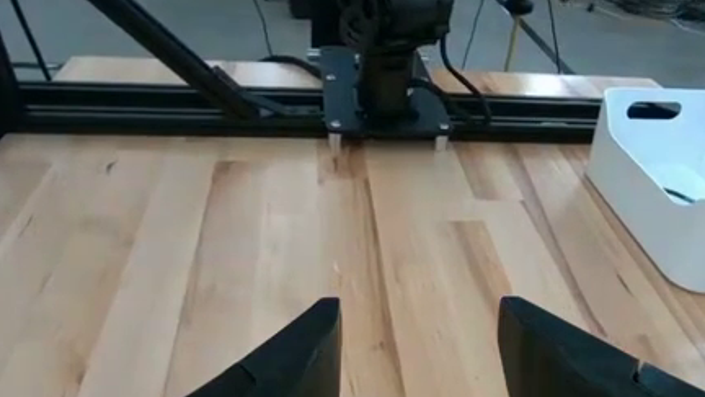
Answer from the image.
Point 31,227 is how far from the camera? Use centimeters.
40.4
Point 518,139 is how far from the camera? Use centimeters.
55.4
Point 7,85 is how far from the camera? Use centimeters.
48.3
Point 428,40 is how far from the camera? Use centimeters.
48.1
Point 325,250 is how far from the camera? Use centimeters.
40.3
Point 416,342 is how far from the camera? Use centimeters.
33.6
